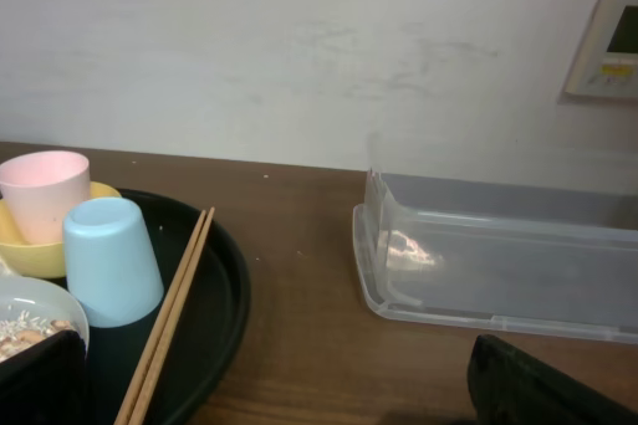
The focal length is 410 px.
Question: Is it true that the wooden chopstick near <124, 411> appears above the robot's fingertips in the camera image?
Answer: No.

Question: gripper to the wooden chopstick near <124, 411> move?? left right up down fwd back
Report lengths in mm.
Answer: Go 94 mm left, 149 mm down and 100 mm forward.

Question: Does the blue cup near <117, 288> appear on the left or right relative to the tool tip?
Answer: Should be left.

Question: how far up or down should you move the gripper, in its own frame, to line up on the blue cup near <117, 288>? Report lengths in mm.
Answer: The gripper's vertical error to the blue cup near <117, 288>, expressed in its own frame, is 113 mm down.

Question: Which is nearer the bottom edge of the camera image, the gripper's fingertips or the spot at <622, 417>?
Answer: The spot at <622, 417> is nearer the bottom of the camera image than the gripper's fingertips.

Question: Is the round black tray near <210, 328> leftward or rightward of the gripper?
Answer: I'd say left.

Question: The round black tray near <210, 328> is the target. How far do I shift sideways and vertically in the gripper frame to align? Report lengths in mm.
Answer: The in-plane displacement from the gripper axis to the round black tray near <210, 328> amounts to 53 mm left and 154 mm down.

